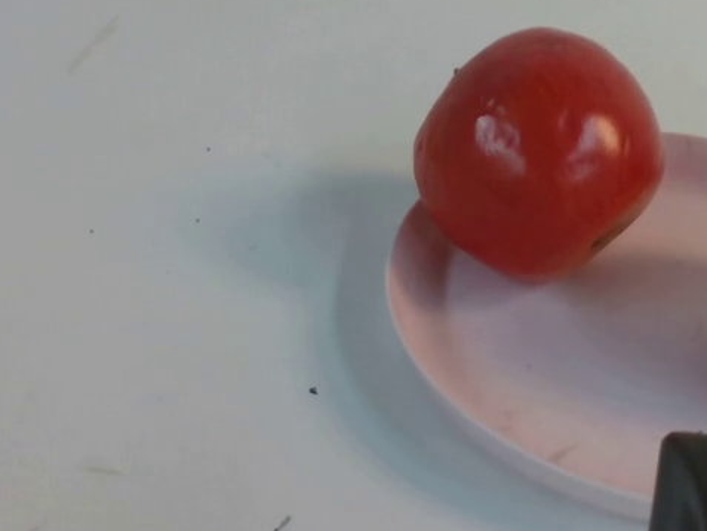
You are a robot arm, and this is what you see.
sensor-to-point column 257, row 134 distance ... 41.4 cm
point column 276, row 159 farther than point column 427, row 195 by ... 9.5 cm
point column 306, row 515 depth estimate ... 25.2 cm
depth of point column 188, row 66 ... 46.6 cm
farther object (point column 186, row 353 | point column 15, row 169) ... Point column 15, row 169
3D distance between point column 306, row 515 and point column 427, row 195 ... 11.4 cm
